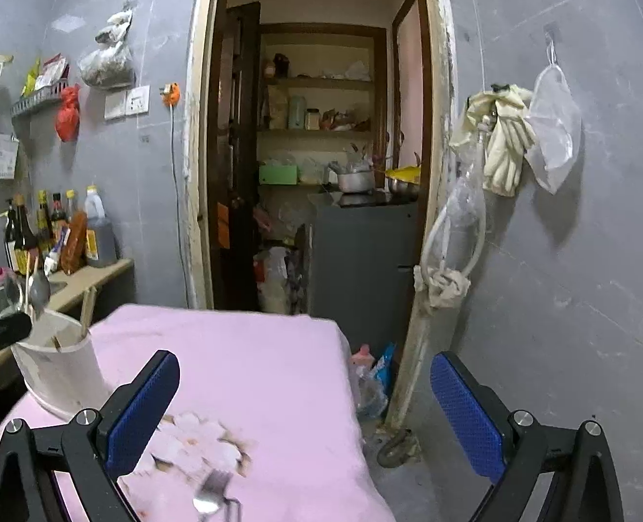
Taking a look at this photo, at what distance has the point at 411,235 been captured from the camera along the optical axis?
4.062ft

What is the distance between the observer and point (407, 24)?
1281 millimetres

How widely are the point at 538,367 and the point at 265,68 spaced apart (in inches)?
85.56

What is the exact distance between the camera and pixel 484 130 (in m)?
0.578

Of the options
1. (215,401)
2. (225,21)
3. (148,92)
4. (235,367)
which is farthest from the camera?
(225,21)

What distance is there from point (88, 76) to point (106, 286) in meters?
0.713

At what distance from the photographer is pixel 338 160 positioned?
2048 millimetres

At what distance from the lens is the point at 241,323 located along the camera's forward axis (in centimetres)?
52.6

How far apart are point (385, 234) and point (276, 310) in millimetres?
941

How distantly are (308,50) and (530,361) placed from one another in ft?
7.295

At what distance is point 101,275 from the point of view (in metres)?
0.685

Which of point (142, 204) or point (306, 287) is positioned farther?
point (306, 287)

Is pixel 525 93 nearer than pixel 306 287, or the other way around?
pixel 525 93

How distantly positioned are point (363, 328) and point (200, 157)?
0.983m

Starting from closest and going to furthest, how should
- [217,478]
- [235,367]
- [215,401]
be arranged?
[217,478]
[215,401]
[235,367]

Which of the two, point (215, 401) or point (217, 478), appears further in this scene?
point (215, 401)

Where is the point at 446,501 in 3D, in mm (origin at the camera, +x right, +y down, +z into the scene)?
(431, 783, 679)

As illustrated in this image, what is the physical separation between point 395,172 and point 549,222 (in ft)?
2.759

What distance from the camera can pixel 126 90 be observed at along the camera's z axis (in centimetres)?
65.2

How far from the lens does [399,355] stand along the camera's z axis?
1103 millimetres

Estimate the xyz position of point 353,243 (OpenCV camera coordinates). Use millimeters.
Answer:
(129, -72, 1207)

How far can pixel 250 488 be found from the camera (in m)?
0.226

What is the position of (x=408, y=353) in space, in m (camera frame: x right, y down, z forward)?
(0.310, 0.325, 0.995)
